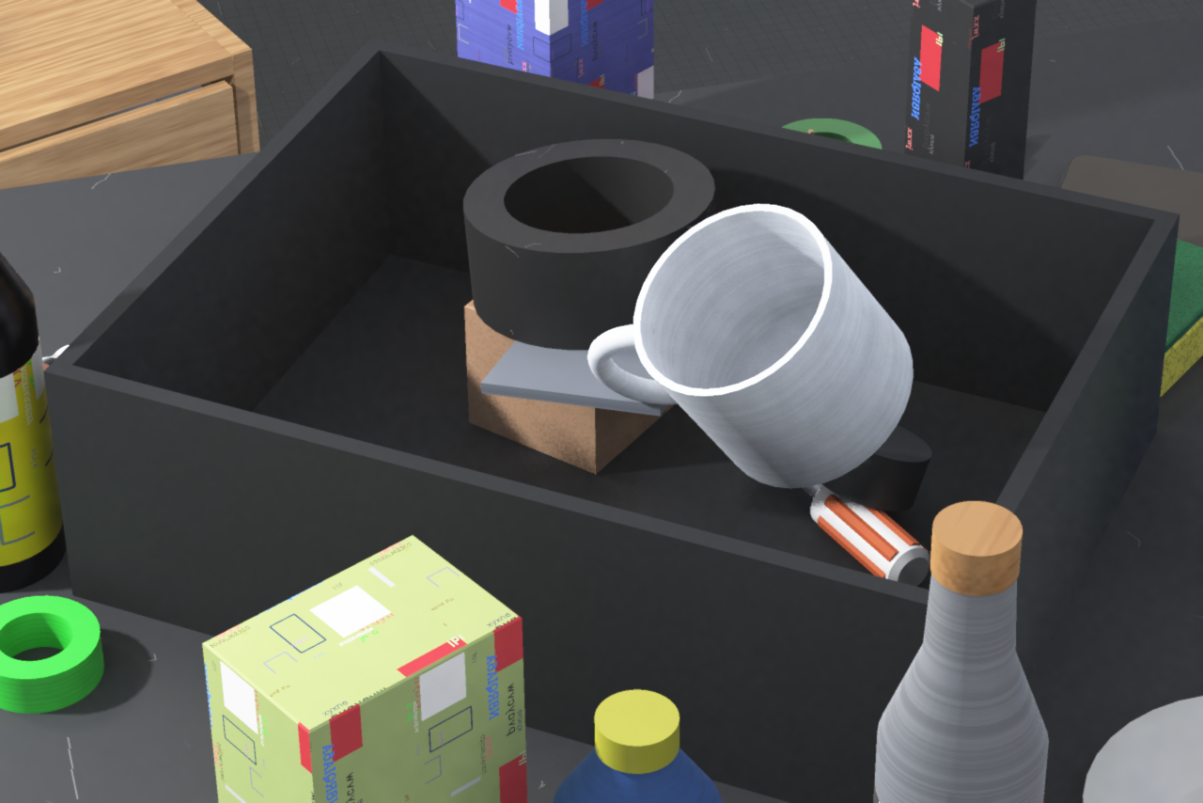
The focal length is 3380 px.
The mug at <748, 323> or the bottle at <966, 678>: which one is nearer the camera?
The bottle

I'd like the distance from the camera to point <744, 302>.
About 5 feet

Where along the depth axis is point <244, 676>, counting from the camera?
About 4 feet

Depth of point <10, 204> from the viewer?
About 6 feet

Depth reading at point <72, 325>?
About 5 feet

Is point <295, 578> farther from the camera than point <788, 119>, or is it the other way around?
Point <788, 119>

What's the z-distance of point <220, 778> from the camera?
About 4 feet

